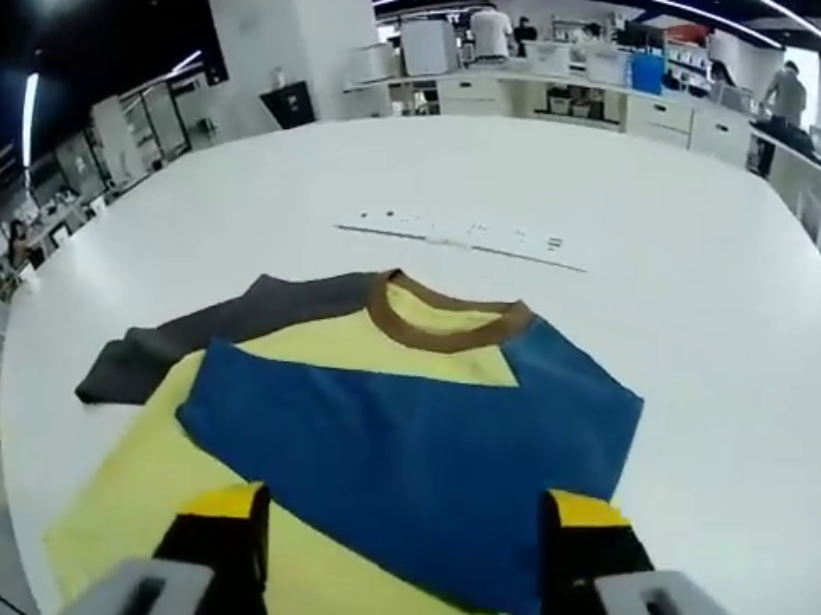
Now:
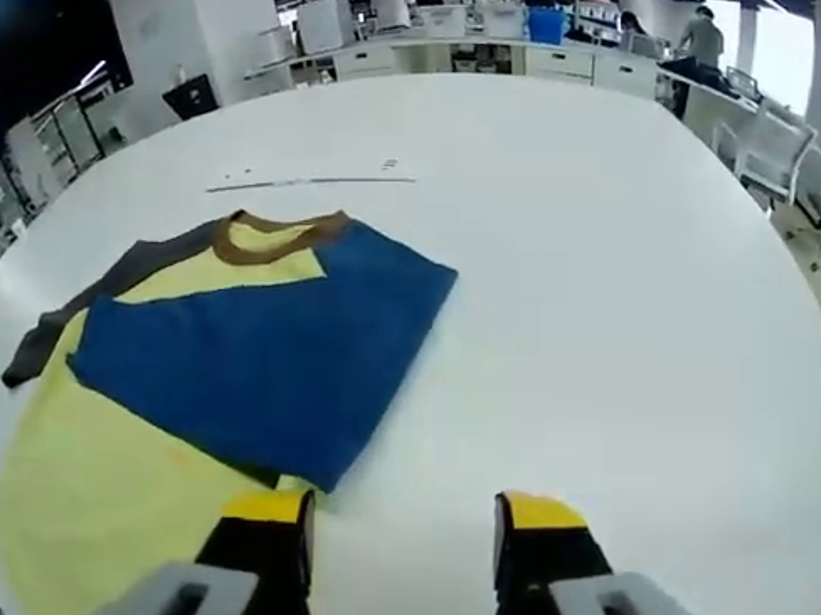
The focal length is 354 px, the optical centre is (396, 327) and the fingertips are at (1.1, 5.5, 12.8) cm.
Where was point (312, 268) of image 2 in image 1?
[501, 373]
